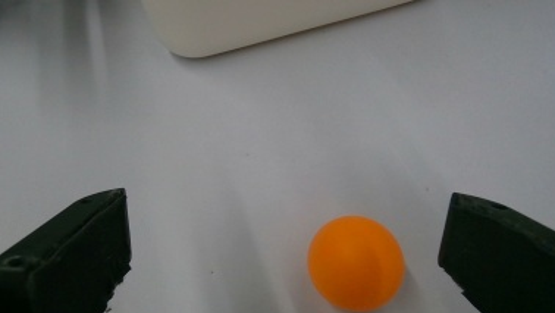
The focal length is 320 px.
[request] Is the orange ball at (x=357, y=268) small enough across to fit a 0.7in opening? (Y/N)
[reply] N
